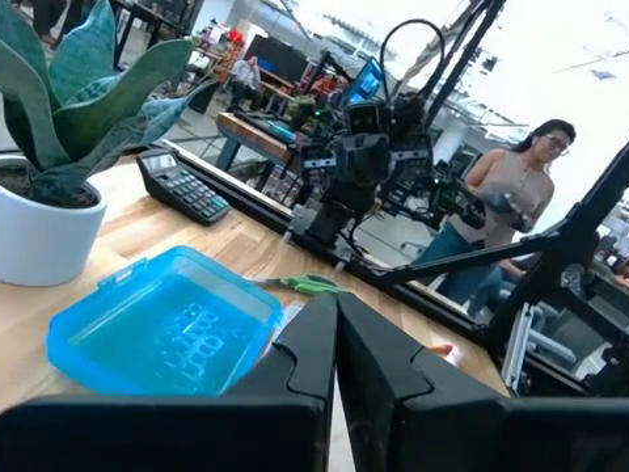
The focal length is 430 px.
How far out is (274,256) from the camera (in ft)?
2.156

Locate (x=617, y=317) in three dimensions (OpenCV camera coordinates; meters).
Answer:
(0.560, 0.152, 0.791)

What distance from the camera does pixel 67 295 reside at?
1.141ft

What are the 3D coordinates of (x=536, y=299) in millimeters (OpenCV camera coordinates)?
(386, 111, 743)

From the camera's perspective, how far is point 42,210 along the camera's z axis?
12.17 inches

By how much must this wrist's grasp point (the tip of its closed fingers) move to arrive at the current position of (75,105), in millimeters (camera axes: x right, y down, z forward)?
(-166, -107, 167)

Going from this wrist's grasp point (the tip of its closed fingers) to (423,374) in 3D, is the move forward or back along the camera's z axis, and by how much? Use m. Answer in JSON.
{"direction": "back", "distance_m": 0.045}

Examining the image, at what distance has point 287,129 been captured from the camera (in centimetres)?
204.7

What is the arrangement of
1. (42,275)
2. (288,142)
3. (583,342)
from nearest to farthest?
(42,275) → (288,142) → (583,342)

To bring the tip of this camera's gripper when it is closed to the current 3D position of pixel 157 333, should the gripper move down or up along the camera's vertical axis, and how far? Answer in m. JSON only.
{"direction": "down", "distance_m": 0.064}

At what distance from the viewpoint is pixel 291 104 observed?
2217 mm

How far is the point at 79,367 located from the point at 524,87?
4.847m

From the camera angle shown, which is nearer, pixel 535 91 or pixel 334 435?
pixel 334 435

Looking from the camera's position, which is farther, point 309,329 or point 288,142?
point 288,142

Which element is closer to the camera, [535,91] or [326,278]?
[326,278]

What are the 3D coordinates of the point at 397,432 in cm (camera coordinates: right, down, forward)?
(1.2, 2.8, 6.1)

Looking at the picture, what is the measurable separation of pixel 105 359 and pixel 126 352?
0.020 metres

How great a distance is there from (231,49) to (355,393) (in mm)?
5379

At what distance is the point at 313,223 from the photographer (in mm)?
755

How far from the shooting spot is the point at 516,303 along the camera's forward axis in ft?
2.466

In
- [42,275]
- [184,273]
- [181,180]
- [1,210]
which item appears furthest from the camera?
[181,180]

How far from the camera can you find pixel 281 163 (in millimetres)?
1703

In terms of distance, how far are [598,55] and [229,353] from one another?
4.876 meters

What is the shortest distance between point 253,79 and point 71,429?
524.9 cm

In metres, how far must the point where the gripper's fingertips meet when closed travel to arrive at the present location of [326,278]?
0.555

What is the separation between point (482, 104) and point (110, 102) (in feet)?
15.361

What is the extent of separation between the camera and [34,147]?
0.986 feet
